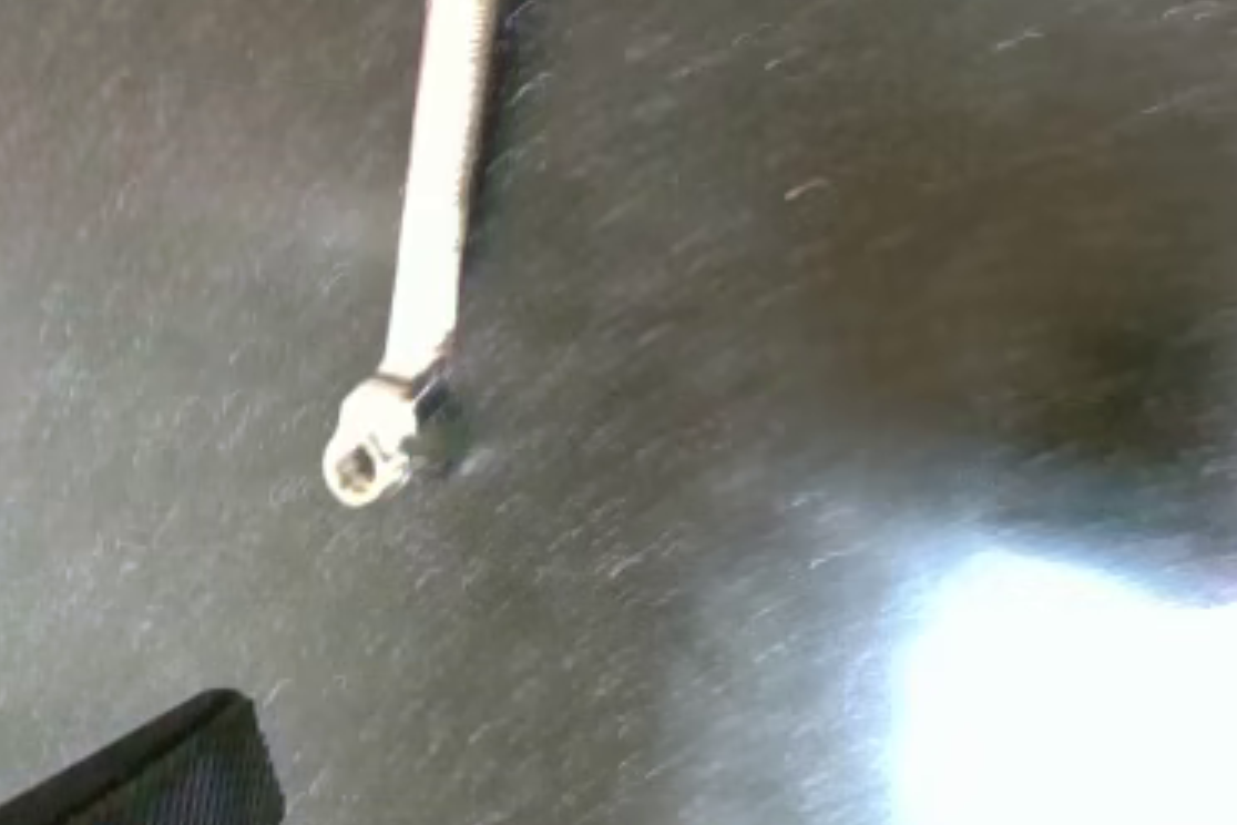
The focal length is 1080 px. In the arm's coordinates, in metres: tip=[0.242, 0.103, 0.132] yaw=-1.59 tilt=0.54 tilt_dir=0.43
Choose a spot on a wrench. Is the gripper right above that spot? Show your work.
Wrench: pixel (443, 128)
Where the gripper would land: (959, 548)
Offset right in the image ≈ -0.118 m
Offset up in the image ≈ 0.089 m
Image right, in the arm's axes = (cos(yaw), sin(yaw)) = (cos(-1.59), sin(-1.59)) = (-0.019, -1.000)
Image up, in the arm's axes = (-sin(yaw), cos(yaw)) = (1.000, -0.019)
Move = offset right · image right + offset up · image up = -0.118 · (-0.019, -1.000) + 0.089 · (1.000, -0.019) = (0.091, 0.116) m
New position = tip + move = (0.242, 0.103) + (0.091, 0.116) = (0.333, 0.219) m
Distance to move = √(0.091² + 0.116²) = 0.147 m
Lined up (within 0.02 m)? 0.147 ≥ 0.02, so no
